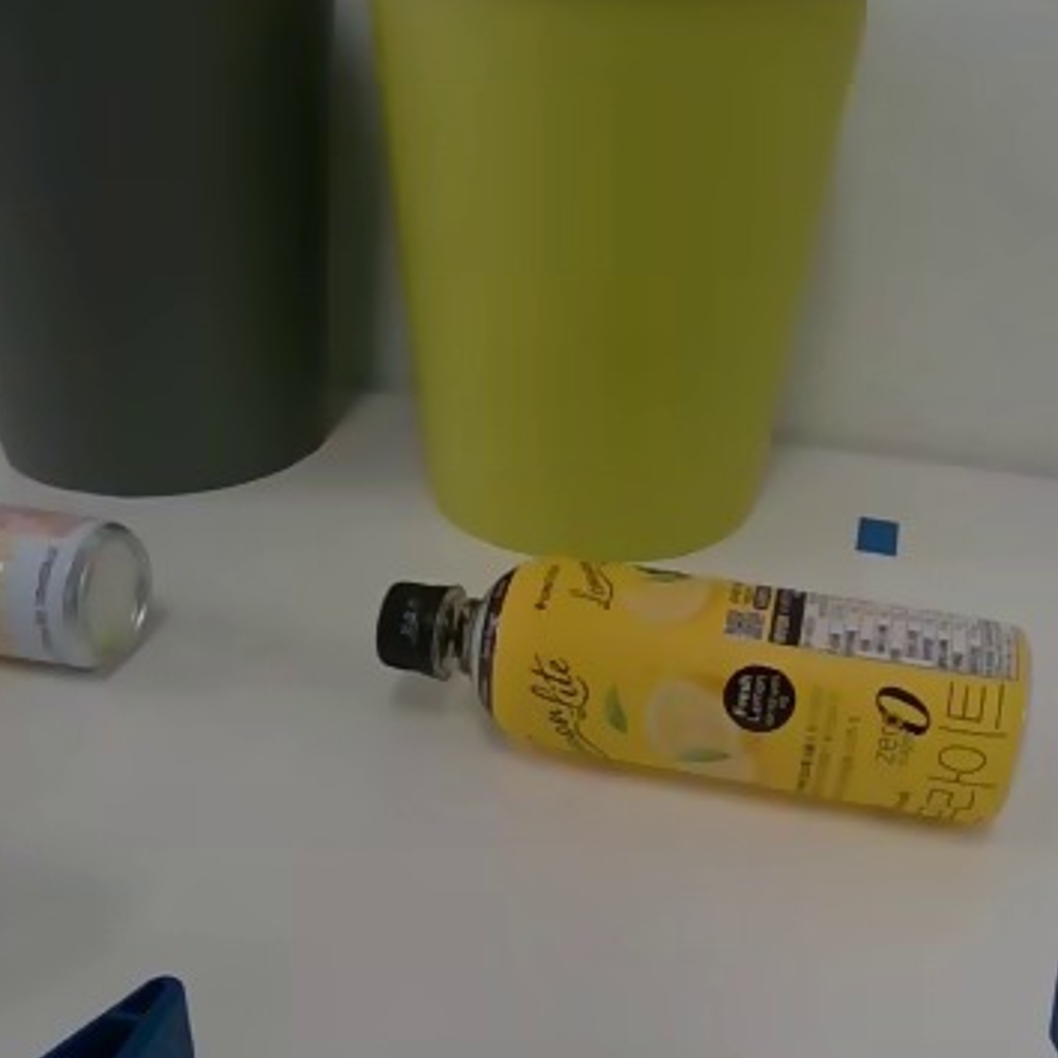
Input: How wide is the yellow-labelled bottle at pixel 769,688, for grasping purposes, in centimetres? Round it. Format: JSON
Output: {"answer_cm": 6}
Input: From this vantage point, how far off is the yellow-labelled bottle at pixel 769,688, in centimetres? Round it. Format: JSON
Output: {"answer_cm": 35}
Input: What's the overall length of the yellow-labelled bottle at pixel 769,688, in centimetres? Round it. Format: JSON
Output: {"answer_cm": 20}
